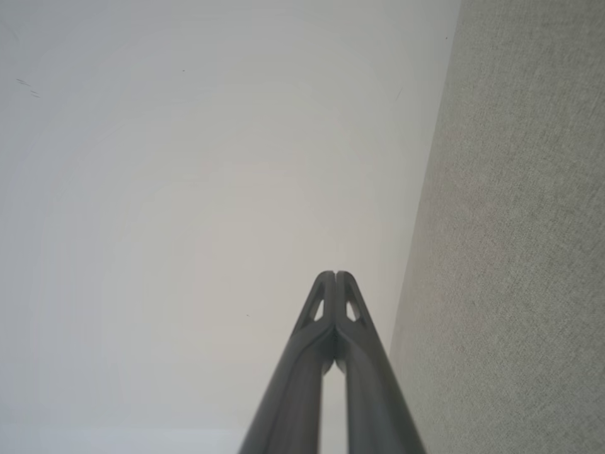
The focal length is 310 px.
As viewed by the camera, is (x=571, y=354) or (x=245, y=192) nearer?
(x=571, y=354)

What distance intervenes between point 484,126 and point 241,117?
36.0cm

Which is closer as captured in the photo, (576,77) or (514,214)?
(576,77)

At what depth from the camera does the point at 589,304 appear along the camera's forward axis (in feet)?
0.426

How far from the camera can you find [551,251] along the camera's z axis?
0.499 feet

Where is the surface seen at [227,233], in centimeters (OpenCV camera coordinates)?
(-12.9, 1.2, 55.4)

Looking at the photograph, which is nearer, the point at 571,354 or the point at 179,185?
the point at 571,354

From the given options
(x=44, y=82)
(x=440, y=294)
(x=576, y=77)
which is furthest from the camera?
(x=44, y=82)

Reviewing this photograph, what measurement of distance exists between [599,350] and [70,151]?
0.635 meters

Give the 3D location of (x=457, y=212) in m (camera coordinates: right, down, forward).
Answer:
(0.139, -0.013, 0.267)

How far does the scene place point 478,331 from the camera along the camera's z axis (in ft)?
0.745

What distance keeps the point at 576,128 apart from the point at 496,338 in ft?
0.467

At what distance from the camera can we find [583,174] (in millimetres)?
132

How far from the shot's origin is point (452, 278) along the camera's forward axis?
0.276m

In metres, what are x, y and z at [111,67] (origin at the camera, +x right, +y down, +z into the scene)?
(-0.271, -0.226, 0.459)

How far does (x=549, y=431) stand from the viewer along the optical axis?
155mm

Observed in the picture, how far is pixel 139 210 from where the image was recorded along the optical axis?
0.536m

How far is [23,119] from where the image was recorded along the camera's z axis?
480mm

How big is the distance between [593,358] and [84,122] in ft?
2.025

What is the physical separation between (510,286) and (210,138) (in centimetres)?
44.8

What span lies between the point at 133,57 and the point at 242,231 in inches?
11.73

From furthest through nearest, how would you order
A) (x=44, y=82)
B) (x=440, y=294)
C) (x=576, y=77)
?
1. (x=44, y=82)
2. (x=440, y=294)
3. (x=576, y=77)

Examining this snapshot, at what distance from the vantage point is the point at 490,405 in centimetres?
21.1
